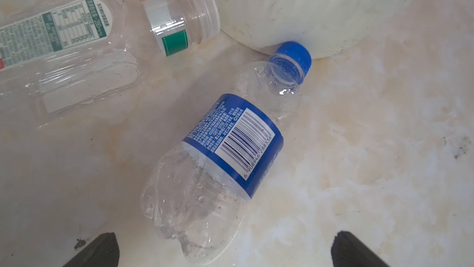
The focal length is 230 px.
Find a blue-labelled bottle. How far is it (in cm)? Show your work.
Pixel: (234, 132)
Edges: (195, 126), (270, 166)
Apparent size = √((270 - 195)² + (166 - 126)²) = 85 px
Actual size ≈ 5.2 cm
Depth = focal length · actual size / apparent size = 230 · 5.2 / 85 = 14.1 cm
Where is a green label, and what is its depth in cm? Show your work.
Pixel: (175, 42)
Edges: (164, 47), (187, 39)
Apparent size = √((187 - 164)² + (47 - 39)²) = 24 px
Actual size ≈ 1.8 cm
Depth = focal length · actual size / apparent size = 230 · 1.8 / 24 = 17.2 cm
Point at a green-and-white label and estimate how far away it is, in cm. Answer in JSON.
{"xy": [78, 23], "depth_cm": 14.0}
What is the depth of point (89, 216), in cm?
16.8
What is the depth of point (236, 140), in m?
0.134
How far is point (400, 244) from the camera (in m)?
0.182
